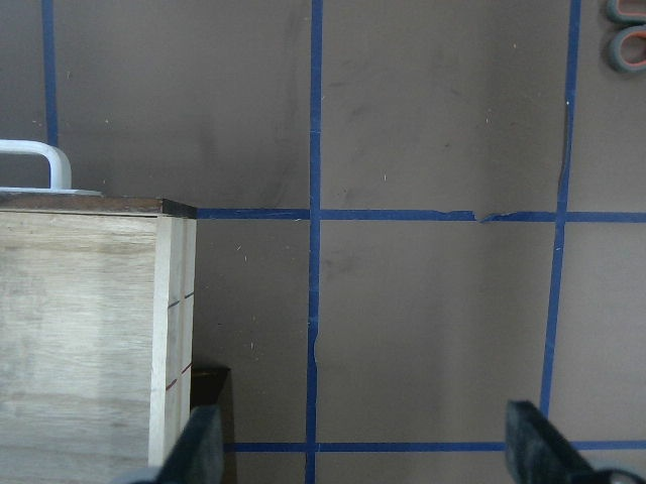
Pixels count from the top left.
left or right to line up w/ the scissors? -> Horizontally, the scissors is offset from the gripper to the right.
Estimate the left/right move needed to align the gripper with the white handle. Answer in cm. -> Measured left/right from the fingertips, the white handle sits 18.2 cm to the left.
Going 20 cm along the direction the fingers point: short of the scissors still? (Y/N) -> Y
Is the white handle beyond where the jaws end up after a 40 cm advance along their pointing direction? (Y/N) -> N
